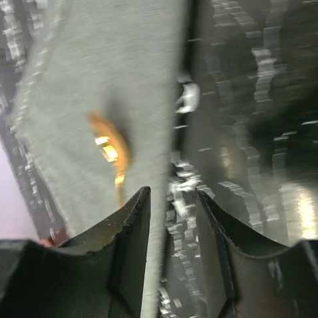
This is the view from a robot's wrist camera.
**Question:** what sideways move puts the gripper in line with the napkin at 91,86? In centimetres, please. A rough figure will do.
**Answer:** Left by 8 cm

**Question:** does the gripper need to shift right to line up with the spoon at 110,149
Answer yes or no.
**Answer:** No

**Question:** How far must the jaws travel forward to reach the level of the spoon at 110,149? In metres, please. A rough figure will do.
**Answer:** 0.08 m

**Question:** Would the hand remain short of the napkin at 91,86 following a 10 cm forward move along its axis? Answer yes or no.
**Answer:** Yes

